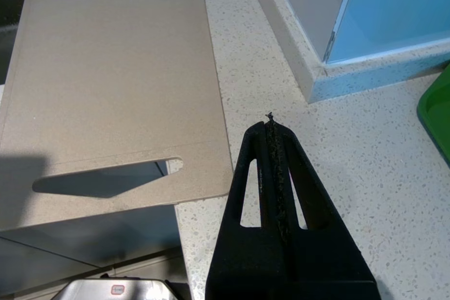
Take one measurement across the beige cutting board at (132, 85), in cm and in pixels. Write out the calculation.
Physical size ≈ 26.0 cm
Edge pixels: (0, 107), (215, 73)
Size in the image = √((215 − 0)² + (107 − 73)²) = 218 px
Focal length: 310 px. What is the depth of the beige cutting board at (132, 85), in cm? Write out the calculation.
Distance from the camera = focal length × physical size ÷ size in the image = 310 × 26.0 ÷ 218 = 37.0 cm
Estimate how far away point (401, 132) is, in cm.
34.8
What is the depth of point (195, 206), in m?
0.310
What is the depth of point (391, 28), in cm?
31.5
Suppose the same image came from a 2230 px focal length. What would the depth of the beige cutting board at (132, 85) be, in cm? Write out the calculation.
Distance from the camera = focal length × physical size ÷ size in the image = 2230 × 26.0 ÷ 218 = 266.0 cm
